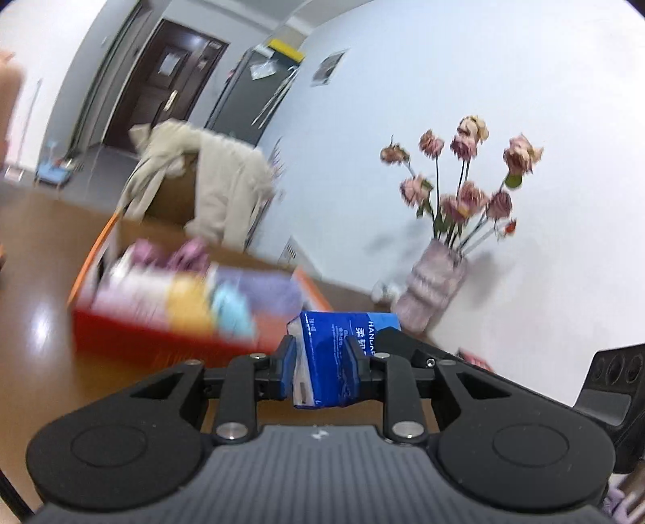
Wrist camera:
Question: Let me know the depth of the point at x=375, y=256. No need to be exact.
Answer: about 109cm

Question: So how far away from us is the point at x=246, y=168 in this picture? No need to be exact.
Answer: about 105cm

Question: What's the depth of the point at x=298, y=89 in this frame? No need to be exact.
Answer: about 236cm

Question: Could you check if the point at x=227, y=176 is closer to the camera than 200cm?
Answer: yes

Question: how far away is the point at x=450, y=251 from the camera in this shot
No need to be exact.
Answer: about 70cm

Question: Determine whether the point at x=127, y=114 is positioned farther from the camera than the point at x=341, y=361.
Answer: yes

